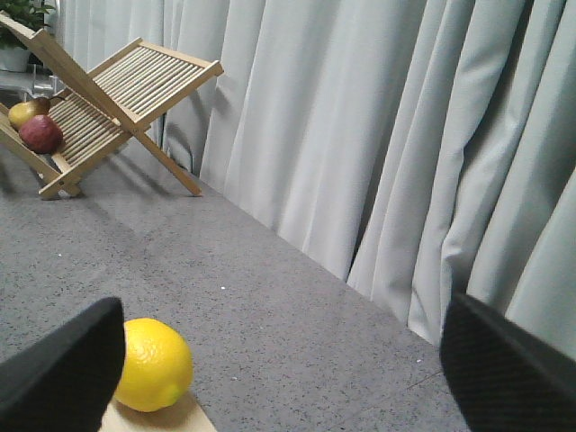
Q: how far forward along the tool axis is the lemon relative to the finger tips
A: 6.8 inches
Q: For alignment with the lemon, how much vertical motion in the tool frame does the gripper need?
A: down by 6.4 inches
Q: Compute the lateral displacement of the lemon from the center of the fingertips.
A: left by 3.9 inches
